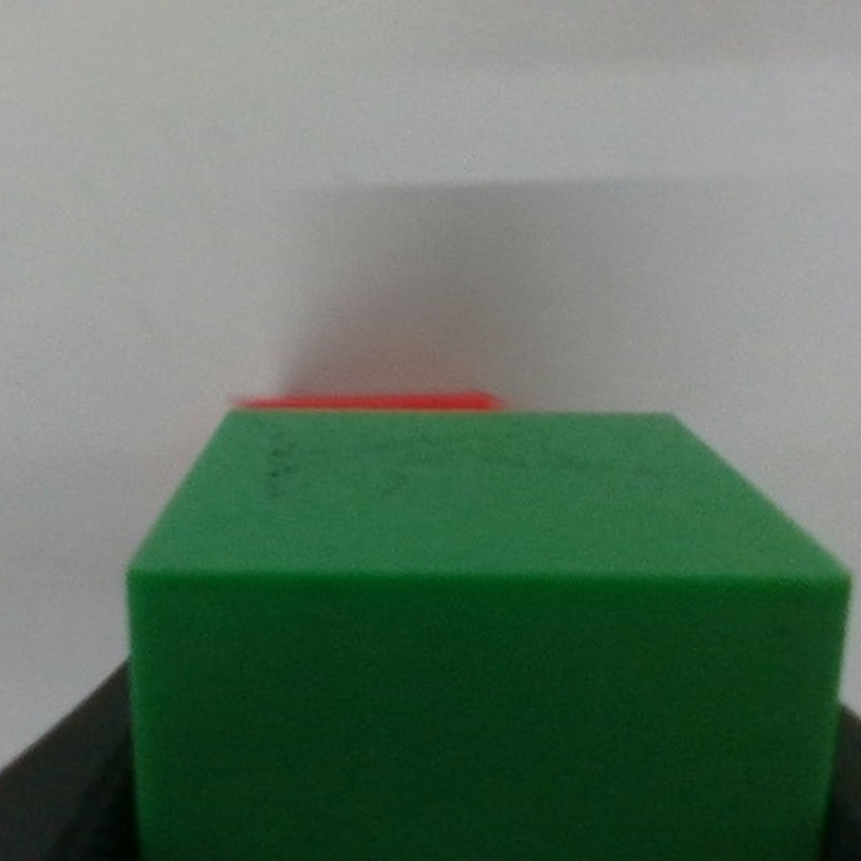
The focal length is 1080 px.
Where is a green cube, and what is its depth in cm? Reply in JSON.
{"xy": [486, 625], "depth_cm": 7.9}
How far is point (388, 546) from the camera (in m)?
0.084
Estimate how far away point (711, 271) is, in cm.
24.9
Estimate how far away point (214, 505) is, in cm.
9.4
